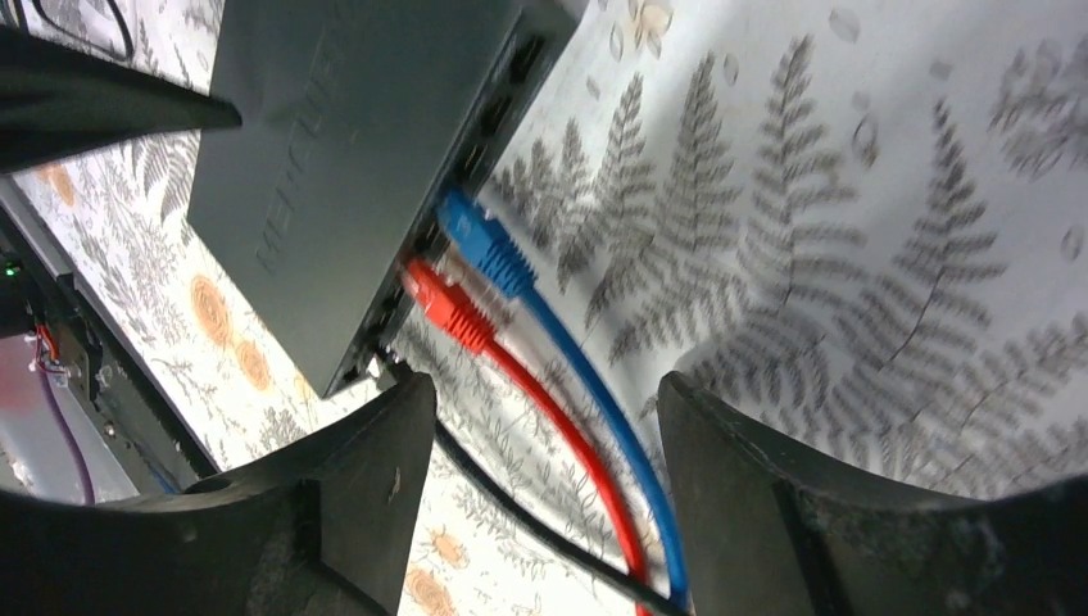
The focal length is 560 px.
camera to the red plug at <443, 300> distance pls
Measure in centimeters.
17.3 cm
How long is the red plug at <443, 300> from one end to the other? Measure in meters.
0.036 m
